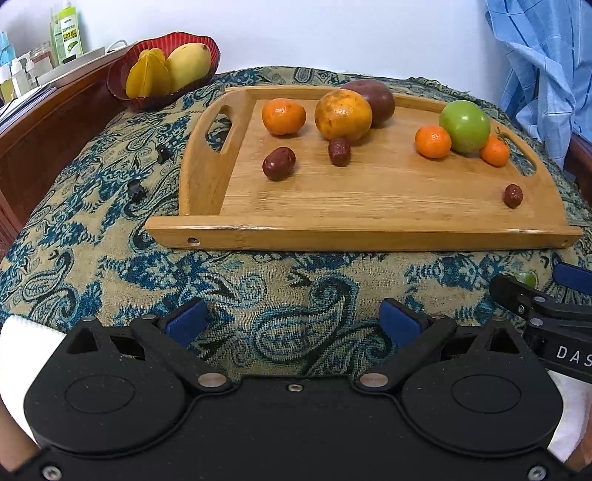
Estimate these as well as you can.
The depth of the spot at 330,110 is 9 in.
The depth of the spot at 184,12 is 18 in.
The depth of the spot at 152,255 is 7 in.
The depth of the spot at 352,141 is 10 in.
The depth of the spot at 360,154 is 10 in.
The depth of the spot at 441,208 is 8 in.
